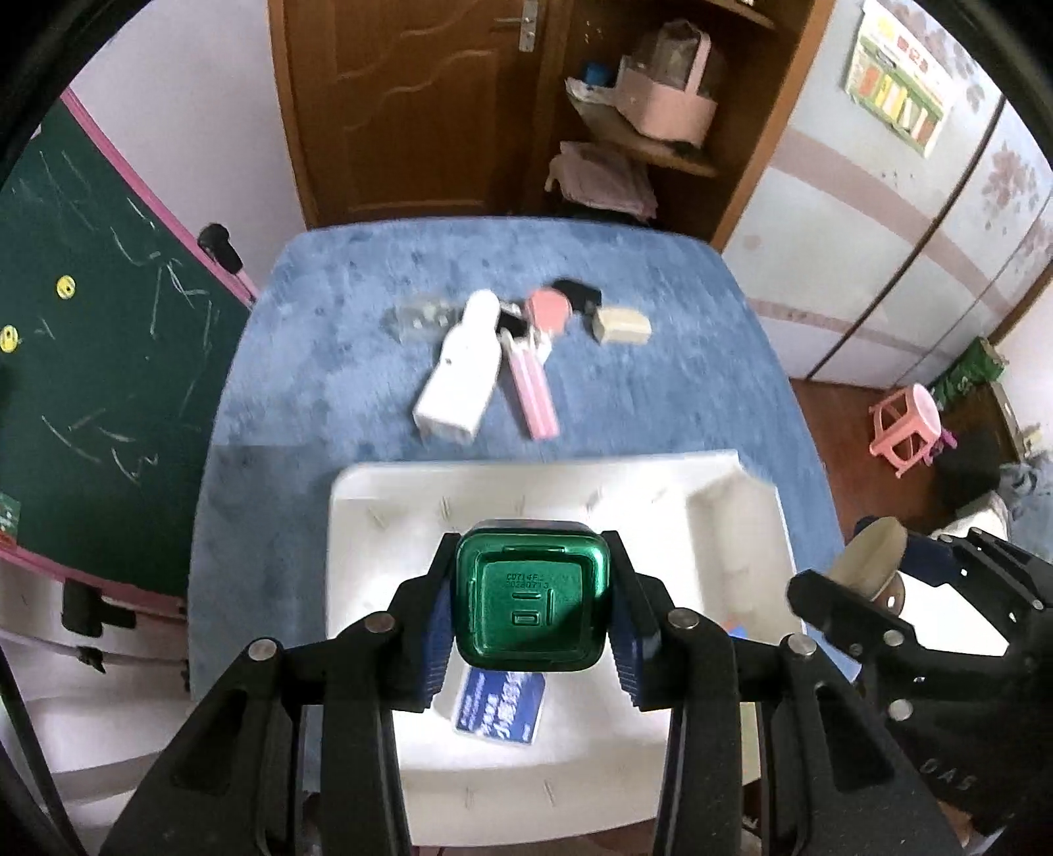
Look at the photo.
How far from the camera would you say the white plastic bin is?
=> 32.8 cm
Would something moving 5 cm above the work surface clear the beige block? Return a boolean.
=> true
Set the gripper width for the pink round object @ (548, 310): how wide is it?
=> 4.5 cm
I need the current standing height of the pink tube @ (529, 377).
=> 3.6 cm
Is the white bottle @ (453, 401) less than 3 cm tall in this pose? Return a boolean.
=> false
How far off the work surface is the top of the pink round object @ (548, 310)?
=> 3.5 cm
